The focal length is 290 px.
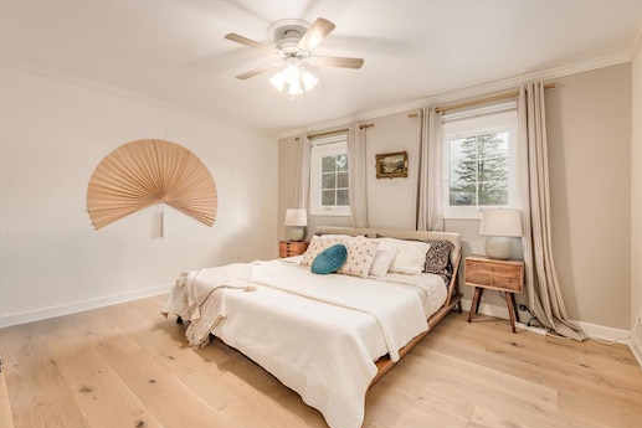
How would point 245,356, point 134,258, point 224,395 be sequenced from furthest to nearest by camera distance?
point 134,258 > point 245,356 > point 224,395

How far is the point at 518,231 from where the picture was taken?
2.59 metres

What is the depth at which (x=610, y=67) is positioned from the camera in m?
2.52

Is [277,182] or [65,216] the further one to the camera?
[277,182]

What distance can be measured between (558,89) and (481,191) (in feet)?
3.65

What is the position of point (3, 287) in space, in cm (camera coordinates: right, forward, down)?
(-288, 259, 66)

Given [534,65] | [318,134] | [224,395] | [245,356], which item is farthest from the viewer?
[318,134]

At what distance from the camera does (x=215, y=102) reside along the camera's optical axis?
3.61 m

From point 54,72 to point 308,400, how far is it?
12.0ft

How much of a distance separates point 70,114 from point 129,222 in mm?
1241

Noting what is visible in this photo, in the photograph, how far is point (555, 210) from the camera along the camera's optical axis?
2.75 m

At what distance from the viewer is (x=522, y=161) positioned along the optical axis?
2.82m

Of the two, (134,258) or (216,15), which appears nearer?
(216,15)

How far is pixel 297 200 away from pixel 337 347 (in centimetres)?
330

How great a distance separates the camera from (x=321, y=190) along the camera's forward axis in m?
4.61

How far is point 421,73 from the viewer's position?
9.25 feet

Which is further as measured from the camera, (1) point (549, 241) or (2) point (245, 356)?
(1) point (549, 241)

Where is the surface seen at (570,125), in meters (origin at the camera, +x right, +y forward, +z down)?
(2.26, 2.69, -0.80)

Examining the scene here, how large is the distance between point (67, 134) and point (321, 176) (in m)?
3.07

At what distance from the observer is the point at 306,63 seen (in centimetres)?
246

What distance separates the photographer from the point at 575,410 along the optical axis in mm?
1677

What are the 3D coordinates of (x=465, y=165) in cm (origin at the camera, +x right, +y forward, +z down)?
(159, 326, -54)

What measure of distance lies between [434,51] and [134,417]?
3.22m
